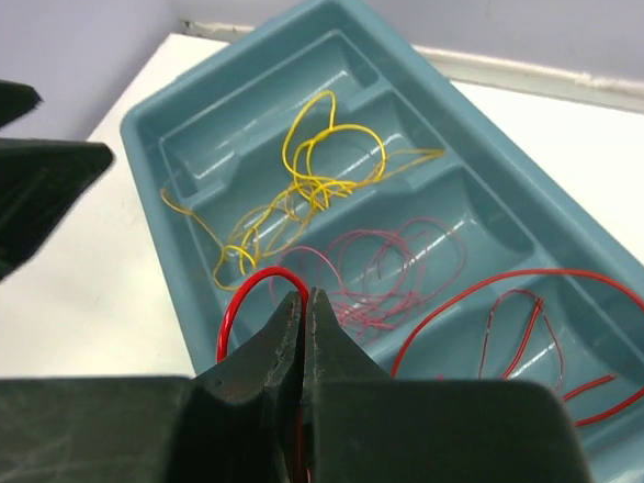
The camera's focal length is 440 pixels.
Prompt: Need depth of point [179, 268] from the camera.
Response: Somewhere near 37.4 cm.

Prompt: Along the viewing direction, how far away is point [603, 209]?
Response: Maybe 38.3 cm.

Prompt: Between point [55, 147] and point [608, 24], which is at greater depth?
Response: Point [608, 24] is deeper.

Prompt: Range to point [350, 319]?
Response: The camera is 39.3 cm from point [350, 319].

